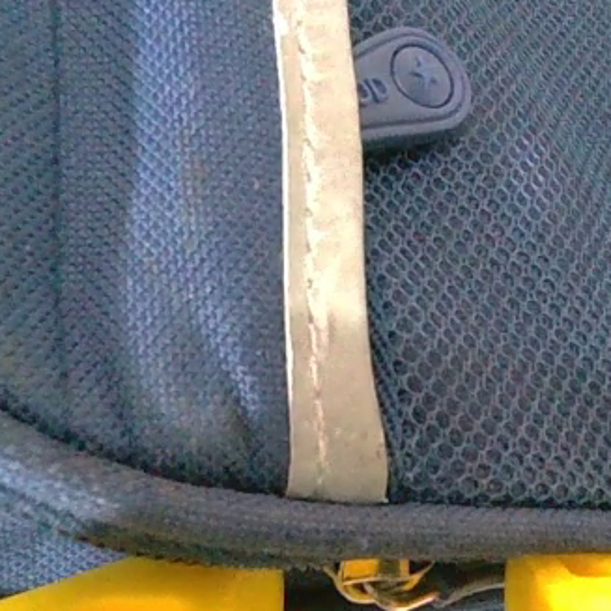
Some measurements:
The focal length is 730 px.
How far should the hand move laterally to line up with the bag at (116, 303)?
2.6cm left

